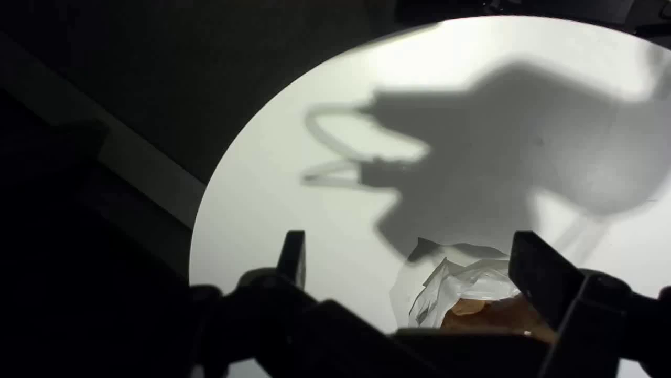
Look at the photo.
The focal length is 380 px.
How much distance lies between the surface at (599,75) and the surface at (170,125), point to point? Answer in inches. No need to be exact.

Approximately 55 in.

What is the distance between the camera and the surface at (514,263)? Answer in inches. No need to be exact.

6 in from the camera.

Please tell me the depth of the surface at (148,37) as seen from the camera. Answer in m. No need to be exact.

It's about 1.38 m away.

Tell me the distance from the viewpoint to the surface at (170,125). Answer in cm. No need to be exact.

149 cm from the camera.

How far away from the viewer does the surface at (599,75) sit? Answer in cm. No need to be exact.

Roughly 49 cm.

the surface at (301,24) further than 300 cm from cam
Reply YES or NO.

NO

